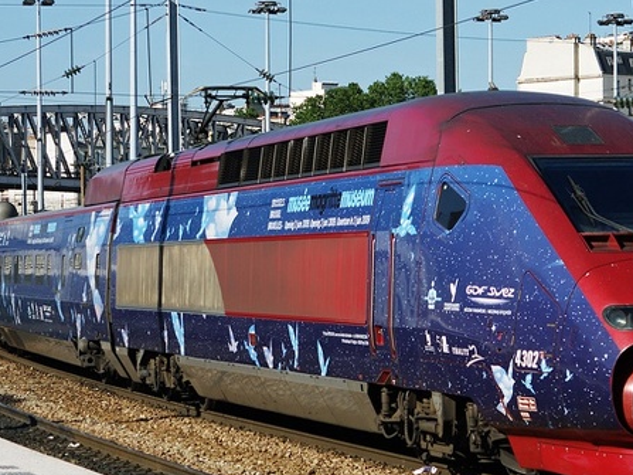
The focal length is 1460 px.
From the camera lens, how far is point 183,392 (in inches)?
889

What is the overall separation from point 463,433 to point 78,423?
874 centimetres

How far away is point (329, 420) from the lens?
1732 centimetres

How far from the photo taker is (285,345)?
57.7 ft

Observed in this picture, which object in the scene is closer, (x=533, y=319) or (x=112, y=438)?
(x=533, y=319)

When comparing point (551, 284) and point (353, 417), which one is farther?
point (353, 417)

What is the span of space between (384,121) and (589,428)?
4909 mm

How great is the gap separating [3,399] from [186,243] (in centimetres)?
609

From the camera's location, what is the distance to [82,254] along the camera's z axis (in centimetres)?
2668

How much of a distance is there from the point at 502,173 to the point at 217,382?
7.81 metres

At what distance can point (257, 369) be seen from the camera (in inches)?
730

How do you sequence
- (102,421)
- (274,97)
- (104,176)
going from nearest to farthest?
(102,421)
(104,176)
(274,97)

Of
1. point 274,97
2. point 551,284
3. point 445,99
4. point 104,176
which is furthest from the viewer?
point 274,97

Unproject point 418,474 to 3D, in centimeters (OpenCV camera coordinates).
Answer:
(106, 246, 1515)

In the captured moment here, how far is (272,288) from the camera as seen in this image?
17.9 m

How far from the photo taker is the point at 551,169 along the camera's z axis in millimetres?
13528

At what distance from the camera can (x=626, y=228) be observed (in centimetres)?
1301

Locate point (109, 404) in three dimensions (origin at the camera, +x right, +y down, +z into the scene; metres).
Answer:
(-3.39, 2.74, 24.13)

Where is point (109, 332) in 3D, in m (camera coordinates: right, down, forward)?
(-3.50, 1.61, 24.88)

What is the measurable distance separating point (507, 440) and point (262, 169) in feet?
20.1

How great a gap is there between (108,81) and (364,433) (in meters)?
35.1

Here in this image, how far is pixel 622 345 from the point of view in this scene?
1178 cm
